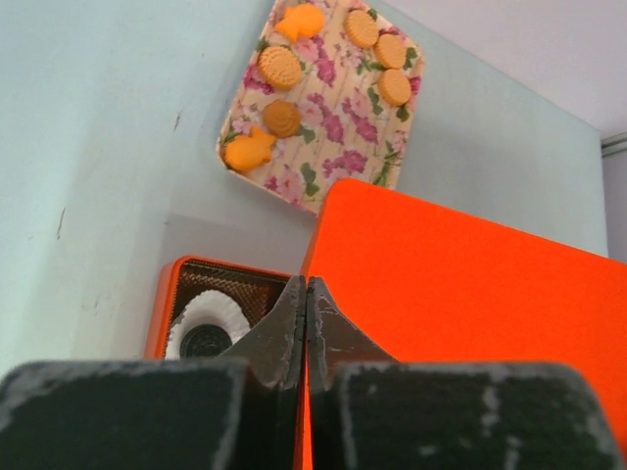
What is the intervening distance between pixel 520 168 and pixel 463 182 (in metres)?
0.143

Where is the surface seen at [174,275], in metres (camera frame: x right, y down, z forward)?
(-0.108, 0.032, 0.326)

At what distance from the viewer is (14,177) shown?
1.073ft

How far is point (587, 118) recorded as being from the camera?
0.791 metres

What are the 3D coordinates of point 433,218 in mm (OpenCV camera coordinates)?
(82, -11, 289)

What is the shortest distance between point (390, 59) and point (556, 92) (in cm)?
37.4

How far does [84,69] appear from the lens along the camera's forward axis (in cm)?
36.6

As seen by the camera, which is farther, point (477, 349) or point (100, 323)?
point (100, 323)

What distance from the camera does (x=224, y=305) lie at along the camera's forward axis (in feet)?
1.255

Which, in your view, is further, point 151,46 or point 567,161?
point 567,161

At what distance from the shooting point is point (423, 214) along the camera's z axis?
28.8 centimetres

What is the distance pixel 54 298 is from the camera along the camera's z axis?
32.7cm

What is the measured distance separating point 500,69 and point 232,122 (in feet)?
1.605

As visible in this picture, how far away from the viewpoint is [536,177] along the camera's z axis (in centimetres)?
69.1

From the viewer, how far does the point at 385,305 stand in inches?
10.78

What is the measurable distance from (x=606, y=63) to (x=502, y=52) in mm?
162

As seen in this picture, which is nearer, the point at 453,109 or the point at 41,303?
the point at 41,303

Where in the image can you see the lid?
(502, 324)
